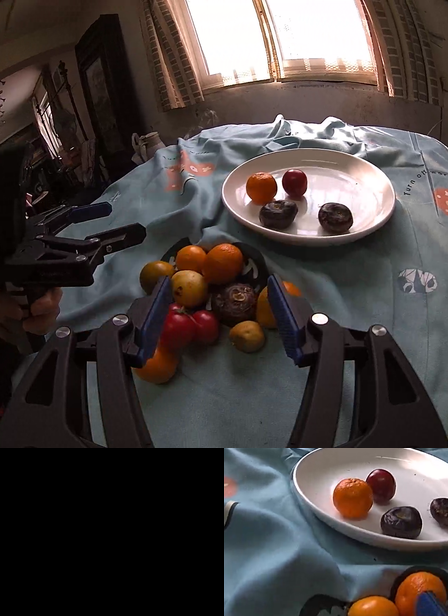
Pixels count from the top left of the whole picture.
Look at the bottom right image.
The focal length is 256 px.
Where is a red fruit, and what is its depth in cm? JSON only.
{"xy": [382, 486], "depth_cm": 30.0}
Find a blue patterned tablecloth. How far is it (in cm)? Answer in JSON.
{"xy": [231, 570], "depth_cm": 22.6}
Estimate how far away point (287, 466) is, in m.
0.381
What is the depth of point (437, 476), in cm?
36.7
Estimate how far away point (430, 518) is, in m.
0.294
